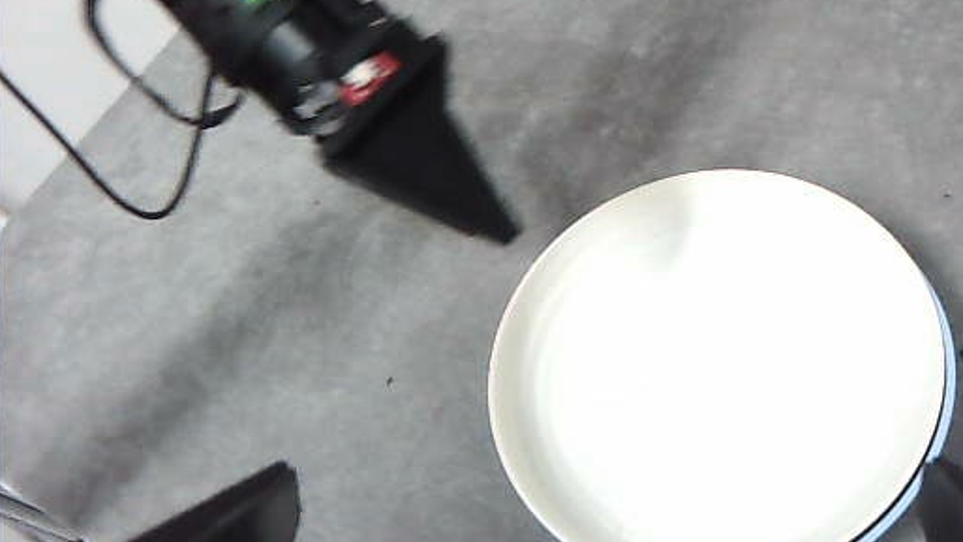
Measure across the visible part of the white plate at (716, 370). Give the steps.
Real span ≈ 20.5 cm
Opposite edges: (490, 380), (945, 380)
Span in pixels = 945 − 490 = 455 px
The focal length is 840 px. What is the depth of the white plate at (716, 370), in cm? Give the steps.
Depth = focal length × real span / span in pixels = 840 × 20.5 / 455 = 37.8 cm
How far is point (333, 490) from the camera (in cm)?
44.9
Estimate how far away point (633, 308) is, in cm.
43.0
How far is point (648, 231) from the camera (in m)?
0.44
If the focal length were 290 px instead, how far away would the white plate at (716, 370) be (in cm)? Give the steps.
Depth = focal length × real span / span in pixels = 290 × 20.5 / 455 = 13.1 cm
